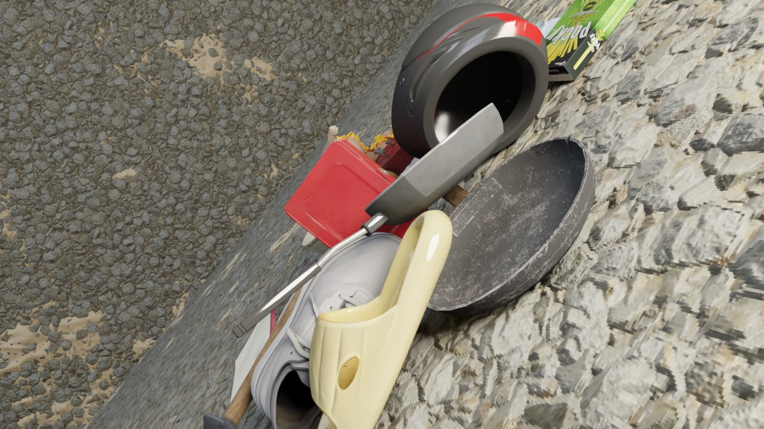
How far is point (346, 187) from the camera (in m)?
0.678
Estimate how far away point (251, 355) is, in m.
0.928
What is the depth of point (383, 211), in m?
0.542
